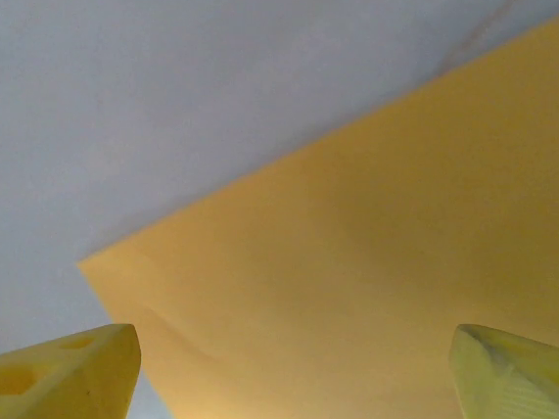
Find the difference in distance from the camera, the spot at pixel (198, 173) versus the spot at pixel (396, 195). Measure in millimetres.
24 mm.
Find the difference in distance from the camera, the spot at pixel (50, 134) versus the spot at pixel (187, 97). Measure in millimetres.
30 mm.
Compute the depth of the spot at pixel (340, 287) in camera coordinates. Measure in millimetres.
116 mm.
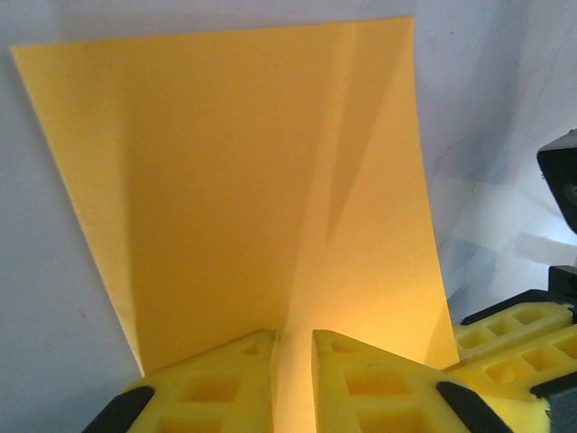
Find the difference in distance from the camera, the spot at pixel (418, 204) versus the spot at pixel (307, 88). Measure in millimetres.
45 mm.
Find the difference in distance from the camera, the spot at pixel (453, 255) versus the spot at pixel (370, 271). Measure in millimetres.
54 mm.
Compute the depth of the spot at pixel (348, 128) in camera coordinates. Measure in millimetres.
95 mm.
